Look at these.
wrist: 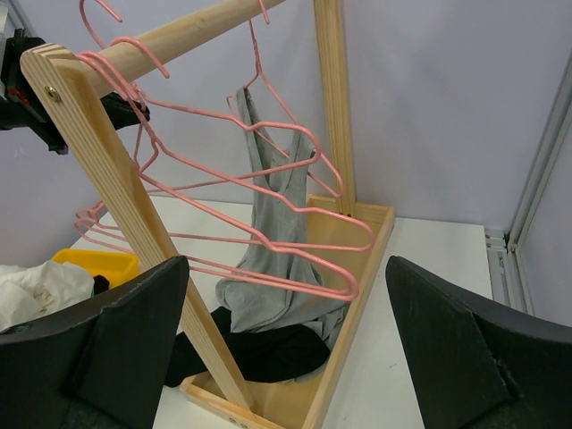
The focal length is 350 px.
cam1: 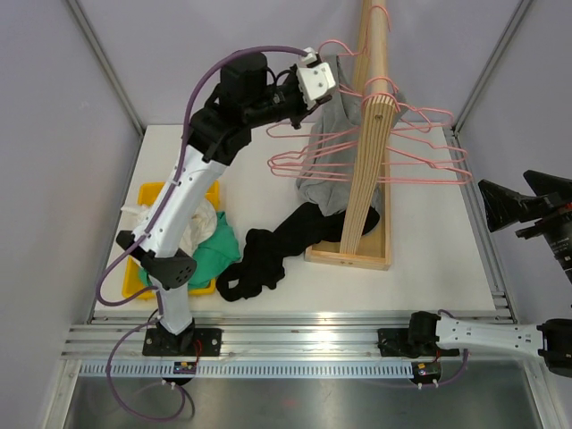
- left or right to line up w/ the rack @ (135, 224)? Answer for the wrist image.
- left
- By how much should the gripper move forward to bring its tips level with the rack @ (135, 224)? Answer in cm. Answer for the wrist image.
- approximately 11.5 centimetres
